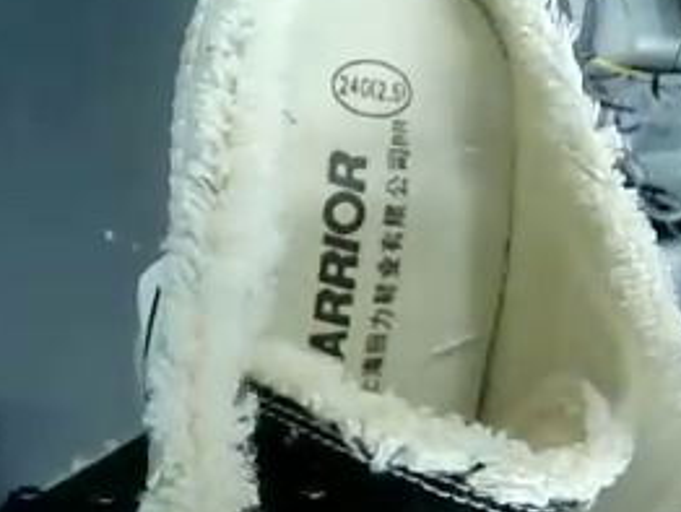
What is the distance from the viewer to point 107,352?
26.6 centimetres

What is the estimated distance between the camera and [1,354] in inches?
9.84

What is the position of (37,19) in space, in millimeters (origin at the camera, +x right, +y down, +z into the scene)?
(-155, -131, 244)

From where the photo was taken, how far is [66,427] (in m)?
0.262

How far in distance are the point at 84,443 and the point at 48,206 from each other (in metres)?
0.132

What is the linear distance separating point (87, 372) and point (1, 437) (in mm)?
67

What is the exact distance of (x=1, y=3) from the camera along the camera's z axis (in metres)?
0.237

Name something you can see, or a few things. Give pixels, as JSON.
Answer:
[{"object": "insole", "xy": [414, 209]}, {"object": "dark tongue", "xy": [414, 505]}]

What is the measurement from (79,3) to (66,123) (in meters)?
0.069

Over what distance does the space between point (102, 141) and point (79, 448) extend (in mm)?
169

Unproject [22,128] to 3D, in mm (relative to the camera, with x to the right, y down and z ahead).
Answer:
(-162, -68, 246)

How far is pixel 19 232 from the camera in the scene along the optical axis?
249 mm

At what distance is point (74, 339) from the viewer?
261mm

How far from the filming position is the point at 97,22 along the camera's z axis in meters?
0.253

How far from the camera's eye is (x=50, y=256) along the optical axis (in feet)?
0.836
